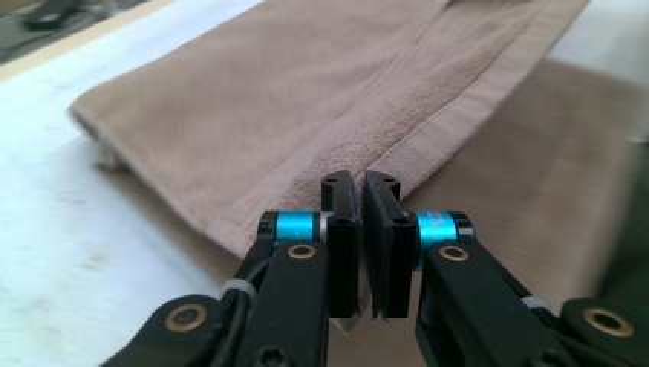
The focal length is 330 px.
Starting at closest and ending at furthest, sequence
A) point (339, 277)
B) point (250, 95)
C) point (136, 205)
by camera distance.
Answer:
point (339, 277), point (136, 205), point (250, 95)

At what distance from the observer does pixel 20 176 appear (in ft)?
0.829

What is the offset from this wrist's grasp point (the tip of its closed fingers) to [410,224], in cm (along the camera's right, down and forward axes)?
(1.1, 0.2, -3.3)

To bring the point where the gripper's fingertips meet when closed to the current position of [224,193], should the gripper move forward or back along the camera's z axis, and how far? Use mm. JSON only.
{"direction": "forward", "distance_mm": 102}

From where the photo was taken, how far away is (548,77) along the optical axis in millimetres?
298

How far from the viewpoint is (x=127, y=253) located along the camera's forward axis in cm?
20.9

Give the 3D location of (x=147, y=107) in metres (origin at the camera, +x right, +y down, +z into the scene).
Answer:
(-0.135, -0.058, 0.253)

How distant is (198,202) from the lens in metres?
0.210

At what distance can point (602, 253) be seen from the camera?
0.194 m

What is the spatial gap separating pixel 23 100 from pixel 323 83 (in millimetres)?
287

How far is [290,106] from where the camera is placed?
26.3cm

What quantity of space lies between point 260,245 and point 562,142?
263 millimetres

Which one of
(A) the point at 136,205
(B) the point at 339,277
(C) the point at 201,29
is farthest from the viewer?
(C) the point at 201,29

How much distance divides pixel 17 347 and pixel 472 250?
234mm

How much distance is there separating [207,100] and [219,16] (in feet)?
0.643

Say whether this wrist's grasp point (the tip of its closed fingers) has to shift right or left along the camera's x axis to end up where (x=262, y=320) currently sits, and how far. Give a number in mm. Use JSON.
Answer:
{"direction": "left", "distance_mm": 19}

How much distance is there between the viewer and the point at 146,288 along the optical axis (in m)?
0.194

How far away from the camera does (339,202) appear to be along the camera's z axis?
0.092m

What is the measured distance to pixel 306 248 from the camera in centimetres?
7.3

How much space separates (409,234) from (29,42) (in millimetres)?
2286

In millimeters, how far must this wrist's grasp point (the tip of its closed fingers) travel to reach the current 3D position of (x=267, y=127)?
155

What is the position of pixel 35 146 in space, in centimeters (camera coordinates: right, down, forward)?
(-23.9, -3.1, 27.3)

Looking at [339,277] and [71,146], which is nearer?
[339,277]

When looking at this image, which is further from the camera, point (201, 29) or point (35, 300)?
point (201, 29)

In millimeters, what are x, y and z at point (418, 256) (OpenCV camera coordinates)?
(23, 18, 82)

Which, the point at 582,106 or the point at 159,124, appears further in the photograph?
the point at 582,106

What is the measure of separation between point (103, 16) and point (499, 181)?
225.2 centimetres
